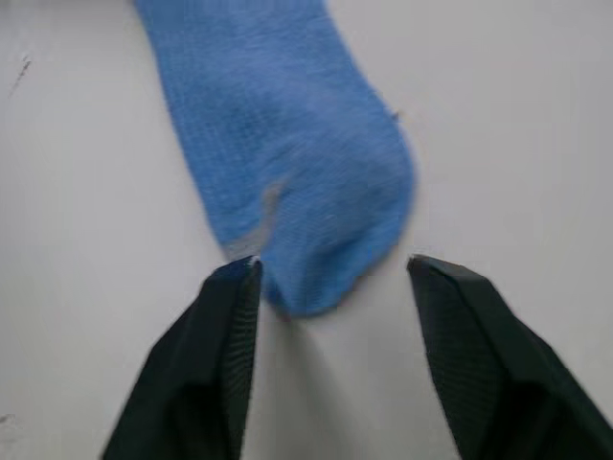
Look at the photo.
What's the spatial distance between the point at 209,99 and the point at 329,223?
A: 69.9 cm
B: 14.7 cm
C: 32.1 cm
D: 6.8 cm
=> D
The point at 391,220 from the point at 456,276, distance?
A: 4.3 cm
B: 1.1 cm
C: 2.2 cm
D: 0.5 cm
=> A
Estimate how far from the lens the point at 502,327 is.
A: 3.6 cm
B: 11.4 cm
C: 2.0 cm
D: 6.4 cm
=> D
The point at 391,220: more than 6 cm from the lens or not?
A: Yes
B: No
=> A
Where along the depth axis is the point at 250,195, counting from the camera?
A: 12.2 cm
B: 6.1 cm
=> A
